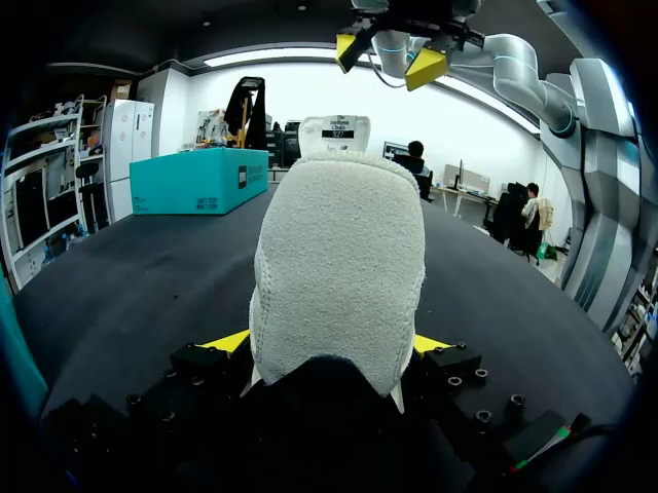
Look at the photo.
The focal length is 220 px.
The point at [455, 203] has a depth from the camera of 110.8 inches.
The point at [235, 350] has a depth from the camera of 3.1 inches.
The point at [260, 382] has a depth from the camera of 2.8 inches.
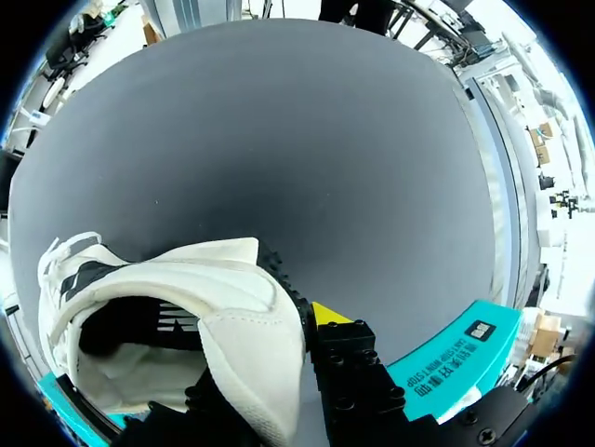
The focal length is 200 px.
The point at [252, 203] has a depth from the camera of 7.9 inches.
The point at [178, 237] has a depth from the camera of 7.3 inches.
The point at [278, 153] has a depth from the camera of 8.2 inches.
